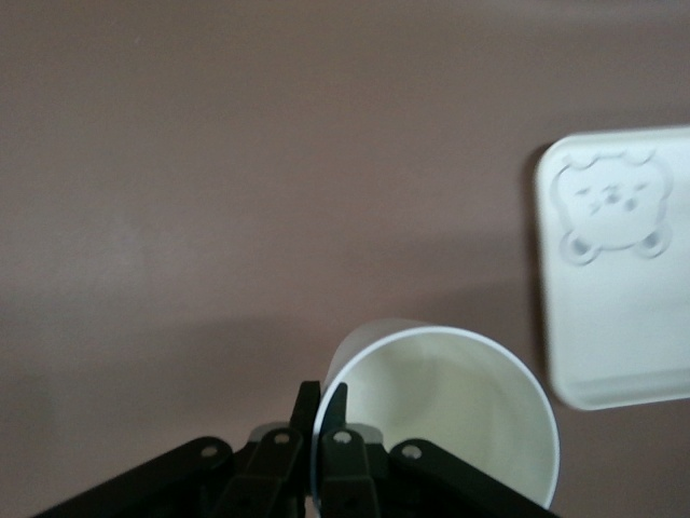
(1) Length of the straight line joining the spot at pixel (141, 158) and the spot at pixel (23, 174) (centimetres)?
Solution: Close to 8.7 centimetres.
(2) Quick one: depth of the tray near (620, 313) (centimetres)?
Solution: Maybe 34.5 centimetres.
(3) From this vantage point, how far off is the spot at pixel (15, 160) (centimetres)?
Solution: About 30.9 centimetres from the camera.
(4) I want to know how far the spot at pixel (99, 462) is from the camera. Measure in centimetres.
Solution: Roughly 31.8 centimetres.
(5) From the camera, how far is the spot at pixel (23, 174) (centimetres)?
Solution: Approximately 30.9 centimetres.
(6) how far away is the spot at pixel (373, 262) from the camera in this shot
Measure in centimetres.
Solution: I'd say 33.1 centimetres.
